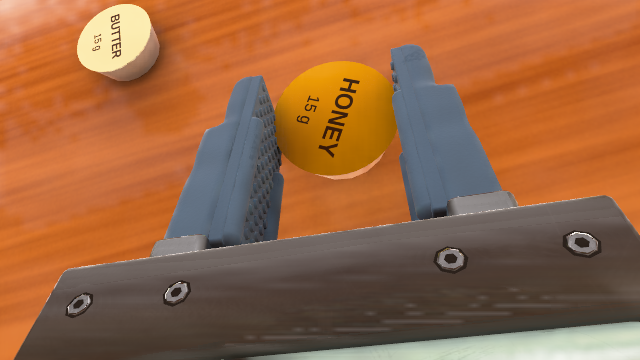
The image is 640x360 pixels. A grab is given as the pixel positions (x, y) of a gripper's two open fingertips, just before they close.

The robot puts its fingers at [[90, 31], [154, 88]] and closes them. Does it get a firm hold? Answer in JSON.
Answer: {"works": true}

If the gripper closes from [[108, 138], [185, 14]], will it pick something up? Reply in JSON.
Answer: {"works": false, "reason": "slips"}

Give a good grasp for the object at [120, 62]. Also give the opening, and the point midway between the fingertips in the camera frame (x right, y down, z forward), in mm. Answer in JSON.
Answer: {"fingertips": [[84, 90], [171, 13]], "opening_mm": 67, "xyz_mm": [-111, -75, 243]}

